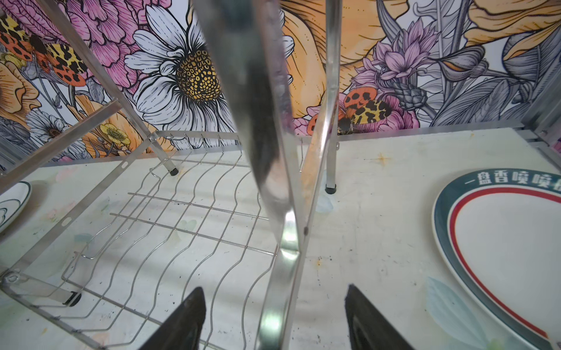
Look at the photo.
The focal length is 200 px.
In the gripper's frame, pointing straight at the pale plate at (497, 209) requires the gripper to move down.
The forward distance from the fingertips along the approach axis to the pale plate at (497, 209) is 14 cm.
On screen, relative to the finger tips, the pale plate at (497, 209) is higher.
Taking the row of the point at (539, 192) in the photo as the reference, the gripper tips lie below it.
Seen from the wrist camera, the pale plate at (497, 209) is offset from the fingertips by 27 cm right.
